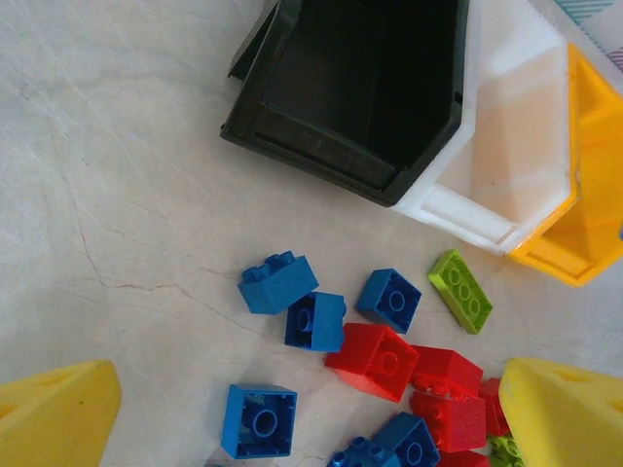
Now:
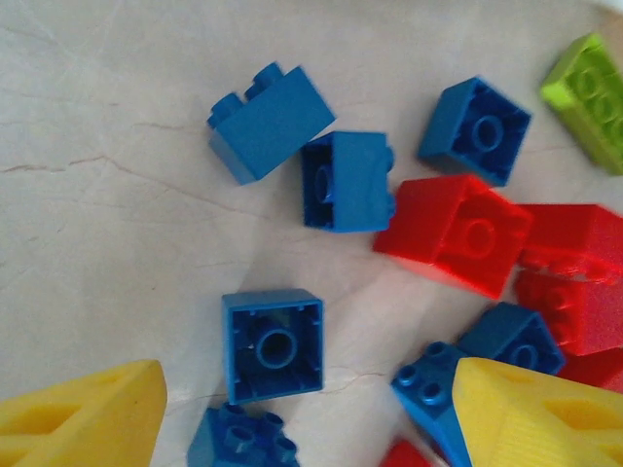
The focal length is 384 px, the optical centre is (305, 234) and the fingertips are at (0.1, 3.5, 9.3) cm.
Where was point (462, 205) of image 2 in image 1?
[381, 342]
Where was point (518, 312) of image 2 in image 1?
[412, 419]
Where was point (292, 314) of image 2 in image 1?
[276, 400]
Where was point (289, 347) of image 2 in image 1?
[273, 423]
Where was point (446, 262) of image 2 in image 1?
[371, 375]
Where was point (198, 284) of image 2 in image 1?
[214, 375]
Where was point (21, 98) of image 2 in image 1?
[140, 245]
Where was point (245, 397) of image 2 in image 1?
[242, 455]
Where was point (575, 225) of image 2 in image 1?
[443, 361]
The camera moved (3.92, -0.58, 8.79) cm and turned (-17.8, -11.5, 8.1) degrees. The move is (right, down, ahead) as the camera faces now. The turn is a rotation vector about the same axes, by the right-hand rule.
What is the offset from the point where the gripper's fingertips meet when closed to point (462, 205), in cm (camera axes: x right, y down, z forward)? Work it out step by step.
In image 1: (381, 342)
Lens distortion: small
With the camera's turn undone = (381, 342) rotated by (17.8, 11.5, -8.1) degrees = (468, 205)
Shift in x = 468 − 462 = 6 px, too small to triangulate
Estimated depth ≈ 12.6 cm
Right of the camera = (x − centre x) × depth / focal length = (462 − 305) × 12.6 / 384 = 5.2 cm
Down from the camera = (y − centre y) × depth / focal length = (205 − 234) × 12.6 / 384 = -1.0 cm
From the fingertips = (right, down, depth) − fingertips = (5.2, -1.0, 12.6) − (0.1, 3.5, 9.3) = (5.1, -4.5, 3.3) cm
Between the fingers? no
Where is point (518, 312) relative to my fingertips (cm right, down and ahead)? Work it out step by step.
In image 1: (412, 419)
Lens distortion: small
With the camera's turn undone = (412, 419) rotated by (17.8, 11.5, -8.1) degrees = (505, 275)
Shift in y = 275 − 312 = -37 px
Pixels from centre = 275 − 234 = 41 px
Depth = (focal length × move down − pixels from centre × move ahead) / shift = (384 × (-0.58) − 41 × 8.79) / (-37) = (-222.72 − 360.39) / (-37) = -583.11 / (-37) = 15.8 cm
Right of the camera ≈ 8.9 cm
Down from the camera ≈ 3.3 cm
From the fingertips = (right, down, depth) − fingertips = (8.9, 3.3, 15.8) − (0.1, 3.5, 9.3) = (8.8, -0.2, 6.5) cm
Between the fingers? no
